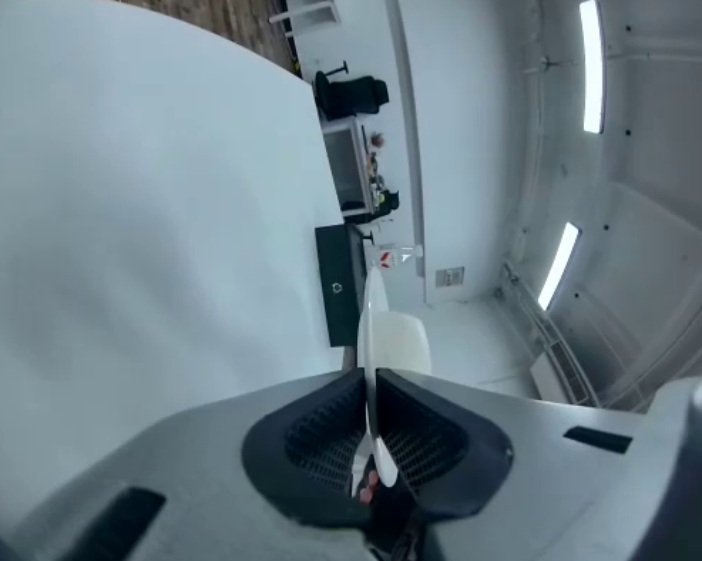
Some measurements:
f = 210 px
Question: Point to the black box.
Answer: <335, 285>

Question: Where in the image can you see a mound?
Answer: Not in view.

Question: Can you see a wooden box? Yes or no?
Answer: No.

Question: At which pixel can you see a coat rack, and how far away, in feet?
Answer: Not in the image.

